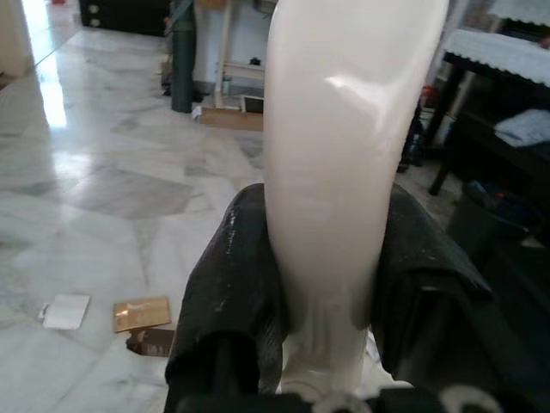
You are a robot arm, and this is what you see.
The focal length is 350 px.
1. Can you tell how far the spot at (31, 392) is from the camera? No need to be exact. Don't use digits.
seventy-five centimetres
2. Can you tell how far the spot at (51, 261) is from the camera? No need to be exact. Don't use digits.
one hundred one centimetres
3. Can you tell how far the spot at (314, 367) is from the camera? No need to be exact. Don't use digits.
eight centimetres
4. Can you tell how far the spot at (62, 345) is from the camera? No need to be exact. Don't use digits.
eighty-three centimetres
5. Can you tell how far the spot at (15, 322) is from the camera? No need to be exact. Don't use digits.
eighty-five centimetres
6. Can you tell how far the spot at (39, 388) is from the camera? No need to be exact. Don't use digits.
seventy-six centimetres
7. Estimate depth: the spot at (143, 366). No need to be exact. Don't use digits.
eighty-two centimetres
